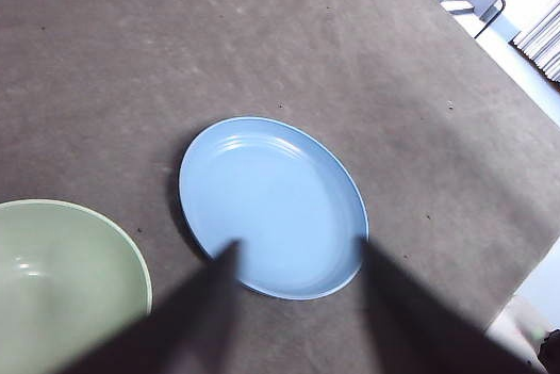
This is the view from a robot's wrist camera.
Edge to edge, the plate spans 7.8 inches.
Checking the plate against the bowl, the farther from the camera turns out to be the plate.
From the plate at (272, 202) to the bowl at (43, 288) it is 8.2 inches.
